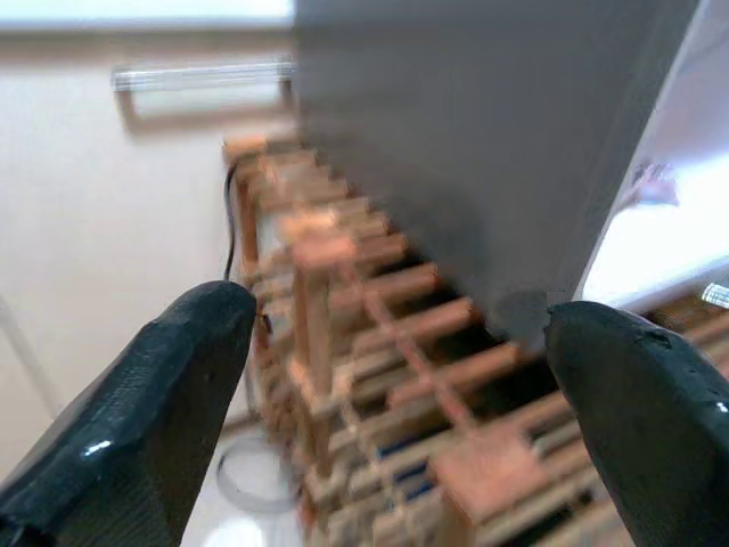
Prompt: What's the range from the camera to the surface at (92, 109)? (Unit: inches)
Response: 18.7

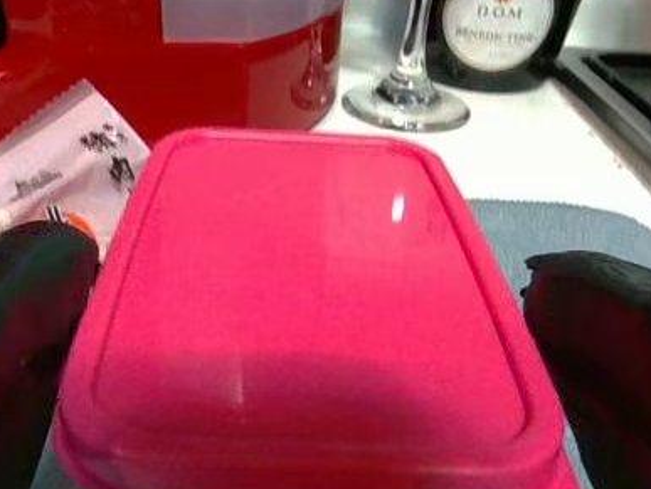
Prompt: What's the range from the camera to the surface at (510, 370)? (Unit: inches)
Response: 3.3

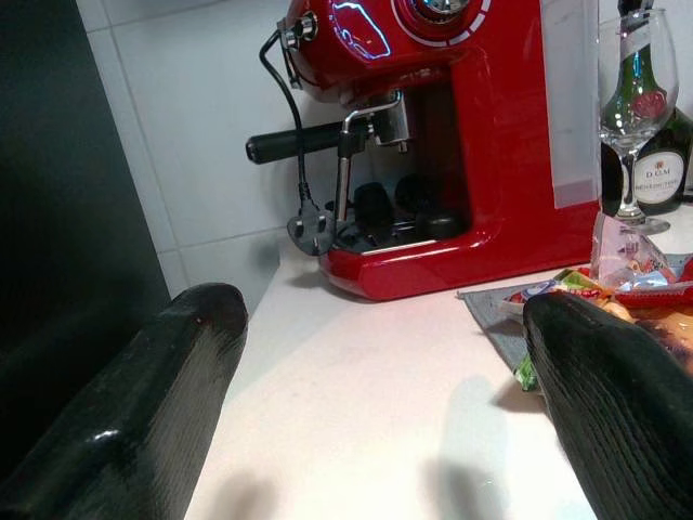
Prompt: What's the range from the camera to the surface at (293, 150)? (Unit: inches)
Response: 17.4

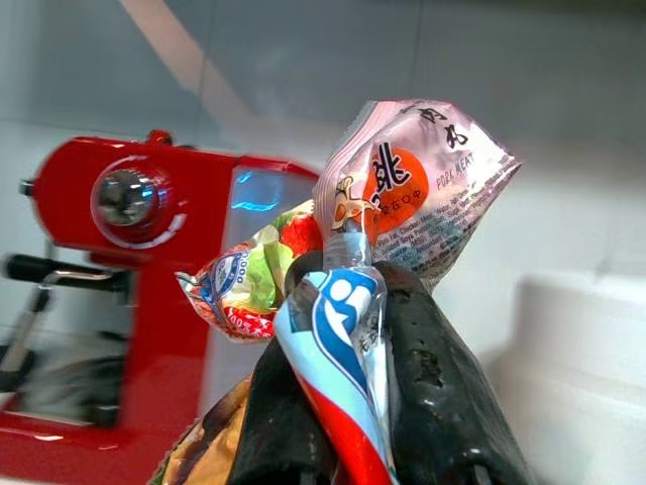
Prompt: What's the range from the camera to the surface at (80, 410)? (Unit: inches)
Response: 13.7

